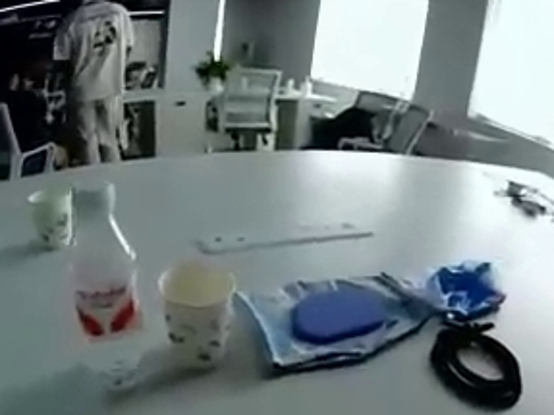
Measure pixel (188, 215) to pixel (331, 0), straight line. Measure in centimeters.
My estimate is 446.4 cm.
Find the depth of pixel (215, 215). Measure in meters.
Its depth is about 0.708 m.
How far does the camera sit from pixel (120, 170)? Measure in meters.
Roughly 0.959 m from the viewpoint.
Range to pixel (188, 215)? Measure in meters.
Around 0.697 m.
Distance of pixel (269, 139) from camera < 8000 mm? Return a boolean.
True
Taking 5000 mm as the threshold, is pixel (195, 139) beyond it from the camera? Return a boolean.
False
